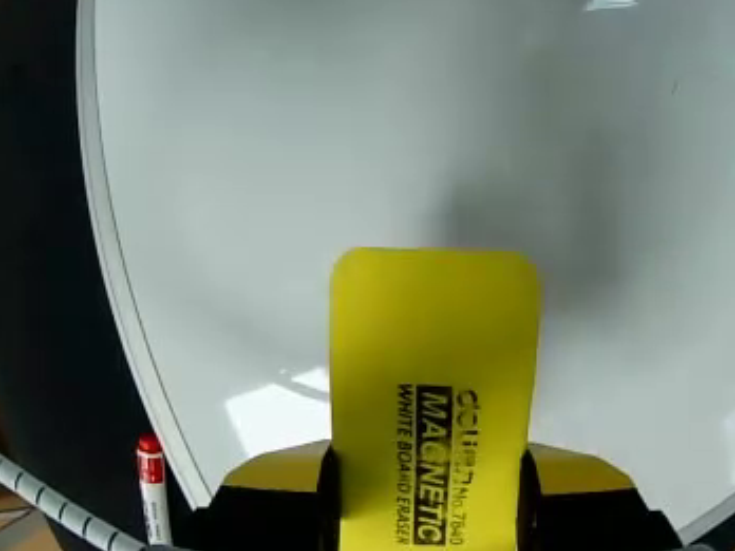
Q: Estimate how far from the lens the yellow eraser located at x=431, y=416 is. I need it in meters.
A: Roughly 0.099 meters.
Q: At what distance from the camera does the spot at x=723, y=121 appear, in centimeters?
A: Roughly 19.0 centimeters.
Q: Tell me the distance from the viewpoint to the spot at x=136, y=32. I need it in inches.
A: Roughly 9.0 inches.
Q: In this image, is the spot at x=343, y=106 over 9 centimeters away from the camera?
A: Yes.
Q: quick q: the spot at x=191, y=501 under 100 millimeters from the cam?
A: No.
